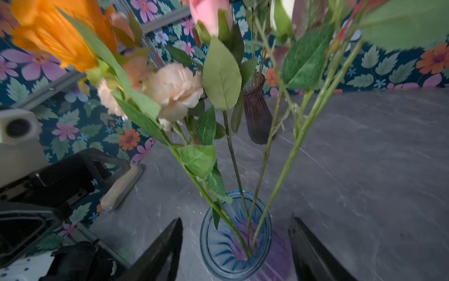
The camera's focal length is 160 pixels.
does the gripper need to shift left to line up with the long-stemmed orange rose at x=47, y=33 yes
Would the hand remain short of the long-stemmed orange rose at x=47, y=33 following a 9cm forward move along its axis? no
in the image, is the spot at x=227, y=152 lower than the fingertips no
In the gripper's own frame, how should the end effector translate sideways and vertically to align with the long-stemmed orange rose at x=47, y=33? left 13.4cm and up 9.9cm
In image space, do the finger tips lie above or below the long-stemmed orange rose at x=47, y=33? below
